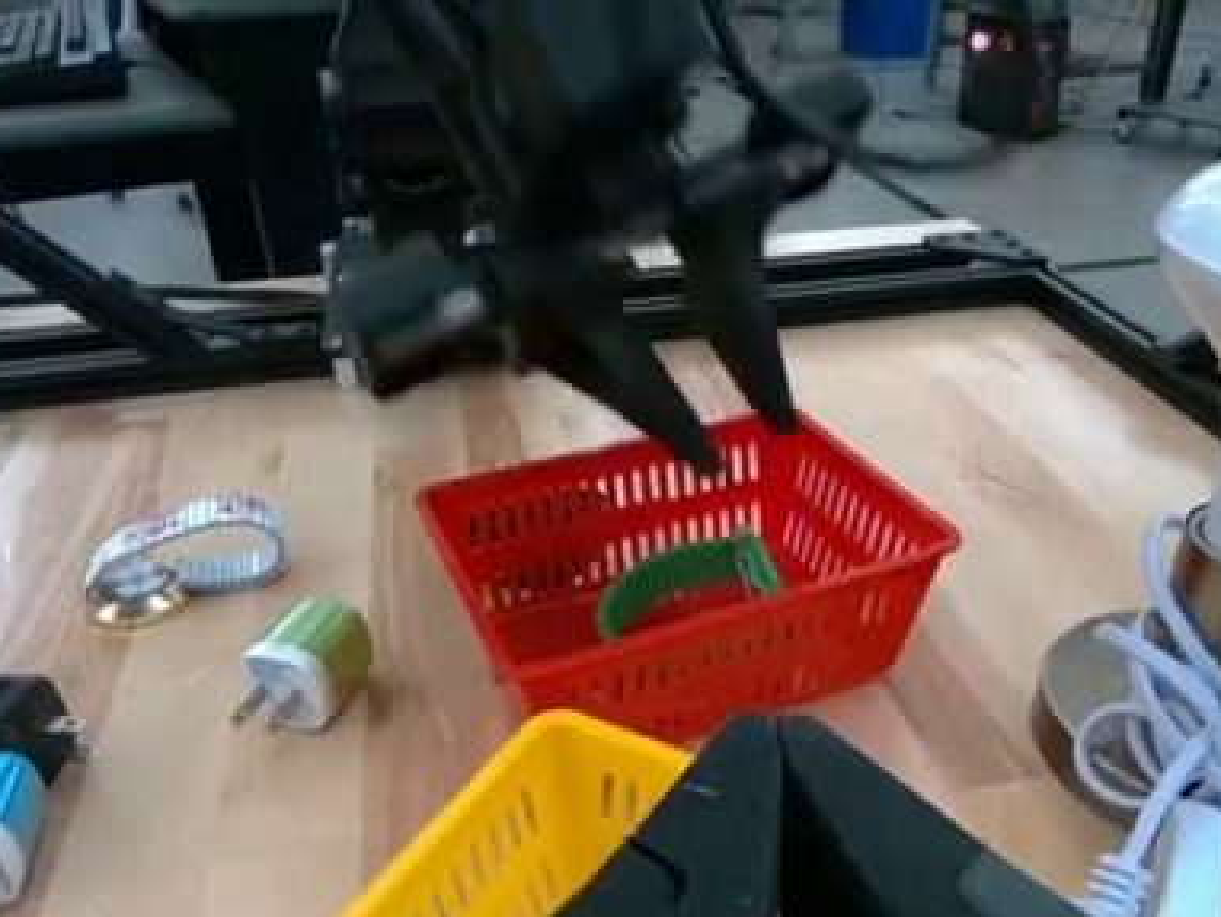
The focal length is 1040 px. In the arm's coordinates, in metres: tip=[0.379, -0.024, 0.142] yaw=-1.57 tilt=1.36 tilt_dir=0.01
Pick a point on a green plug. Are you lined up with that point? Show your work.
Green plug: at (305, 666)
Spot straight below the gripper: below the image
Error right in the image: about -0.132 m
Error up in the image: about 0.180 m
Image right, in the arm's axes = (cos(yaw), sin(yaw)) = (cos(-1.57), sin(-1.57)) = (0.001, -1.000)
Image up, in the arm's axes = (-sin(yaw), cos(yaw)) = (1.000, 0.001)
Move = error right * image right + error up * image up = -0.132 * (0.001, -1.000) + 0.180 * (1.000, 0.001) = (0.180, 0.132) m
New position = tip + move = (0.379, -0.024) + (0.180, 0.132) = (0.559, 0.108) m
Distance to move = sqrt(0.180^2 + 0.132^2) = 0.223 m
Lined up (within 0.02 m)? 0.223 >= 0.02, so no
